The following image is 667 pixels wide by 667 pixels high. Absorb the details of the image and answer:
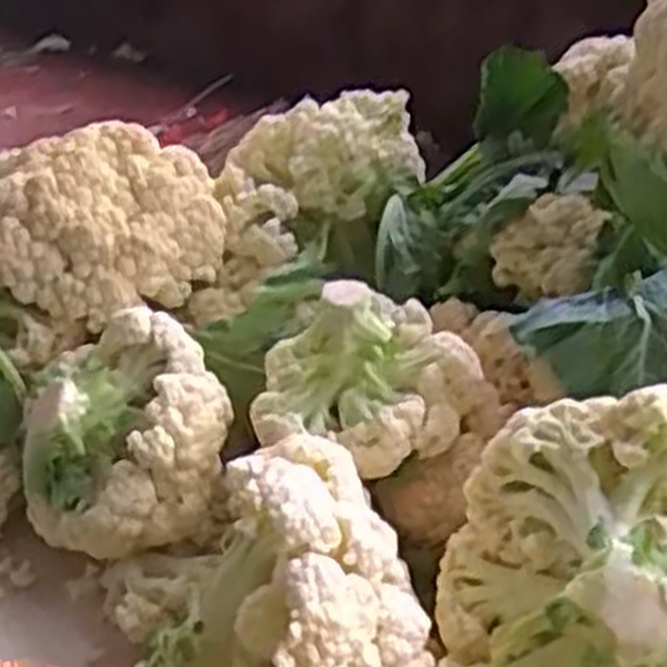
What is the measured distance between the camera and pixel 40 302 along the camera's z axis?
0.768 meters

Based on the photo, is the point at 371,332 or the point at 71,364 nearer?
the point at 371,332

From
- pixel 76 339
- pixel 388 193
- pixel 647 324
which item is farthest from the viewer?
pixel 388 193

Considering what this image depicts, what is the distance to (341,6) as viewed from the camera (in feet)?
5.516

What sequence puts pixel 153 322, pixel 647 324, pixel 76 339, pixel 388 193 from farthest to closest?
pixel 388 193, pixel 76 339, pixel 153 322, pixel 647 324

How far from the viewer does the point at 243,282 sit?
813mm

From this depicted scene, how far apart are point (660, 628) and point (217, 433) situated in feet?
0.977

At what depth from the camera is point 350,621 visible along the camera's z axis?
502mm

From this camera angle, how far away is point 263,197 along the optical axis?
0.829 metres

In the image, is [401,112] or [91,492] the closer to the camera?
[91,492]

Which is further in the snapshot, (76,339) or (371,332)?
(76,339)

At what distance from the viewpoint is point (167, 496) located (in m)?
0.660

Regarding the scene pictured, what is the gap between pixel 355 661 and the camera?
0.503 m

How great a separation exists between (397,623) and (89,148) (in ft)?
1.490

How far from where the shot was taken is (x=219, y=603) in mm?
577

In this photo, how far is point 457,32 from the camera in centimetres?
170.2

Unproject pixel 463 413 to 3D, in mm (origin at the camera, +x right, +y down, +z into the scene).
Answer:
(83, 53, 687)

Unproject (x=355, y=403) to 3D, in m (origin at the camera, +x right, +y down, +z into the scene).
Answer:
(0.013, 0.045, 0.660)

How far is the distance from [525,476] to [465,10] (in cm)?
123.5

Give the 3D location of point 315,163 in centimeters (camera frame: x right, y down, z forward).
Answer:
(-1.6, -13.1, 83.1)

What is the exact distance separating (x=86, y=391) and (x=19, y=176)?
20.9 cm

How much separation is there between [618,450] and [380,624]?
151 millimetres

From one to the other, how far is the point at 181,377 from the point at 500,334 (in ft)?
0.708
